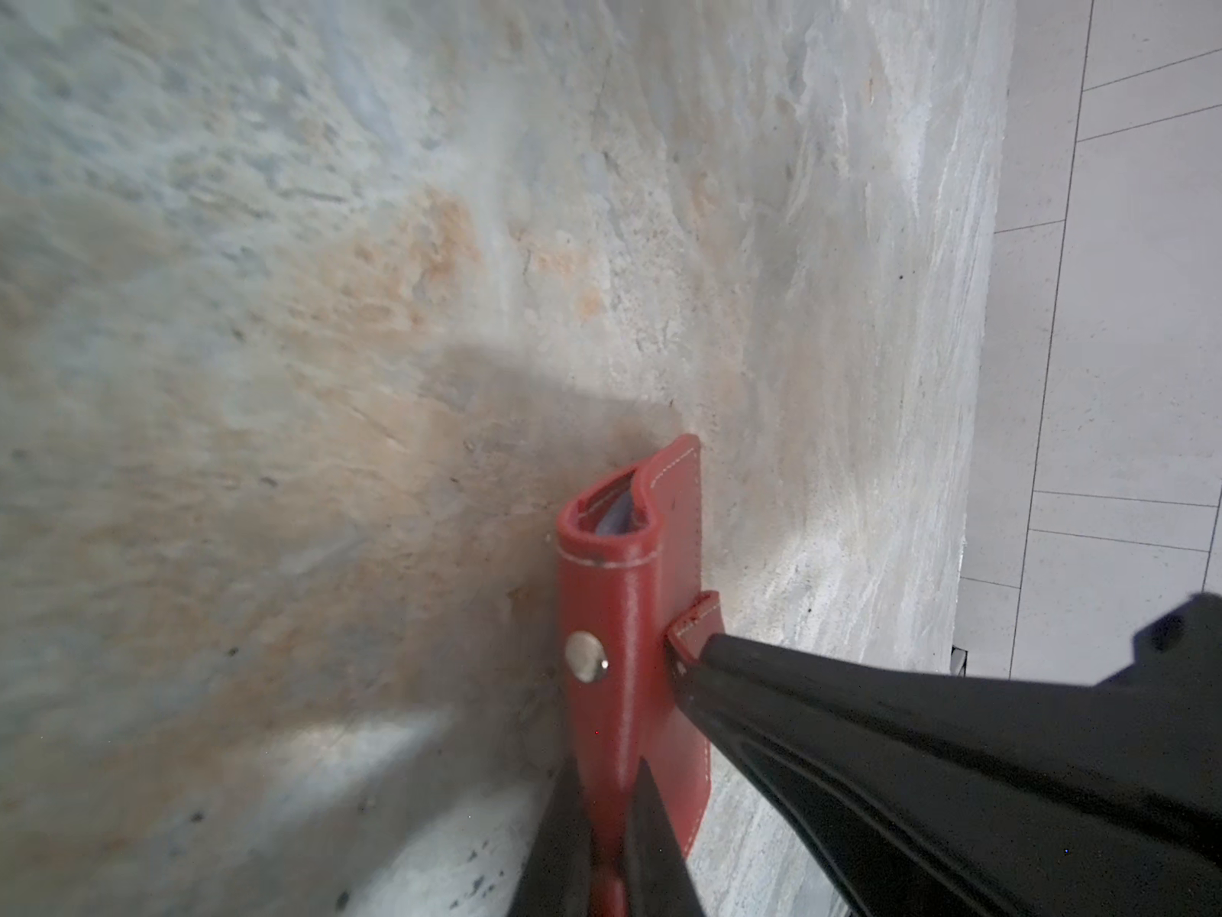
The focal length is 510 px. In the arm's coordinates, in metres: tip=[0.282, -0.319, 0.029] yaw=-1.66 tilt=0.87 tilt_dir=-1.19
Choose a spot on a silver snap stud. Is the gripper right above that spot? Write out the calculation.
Silver snap stud: at (586, 658)
Where the gripper would land: (535, 740)
Gap right in the image ≈ -0.011 m (measured parallel to the ground, though from here the point appears right of the landing spot)
Gap up in the image ≈ 0.028 m
Image right, in the arm's axes = (cos(yaw), sin(yaw)) = (cos(-1.66), sin(-1.66)) = (-0.089, -0.996)
Image up, in the arm's axes = (-sin(yaw), cos(yaw)) = (0.996, -0.089)
Move = gap right × image right + gap up × image up = -0.011 × (-0.089, -0.996) + 0.028 × (0.996, -0.089) = (0.029, 0.008) m
Goal = tip + move = (0.282, -0.319) + (0.029, 0.008) = (0.311, -0.311) m
Distance to move = √(0.029² + 0.008²) = 0.030 m
Lined up (within 0.02 m)? 0.030 ≥ 0.02, so no
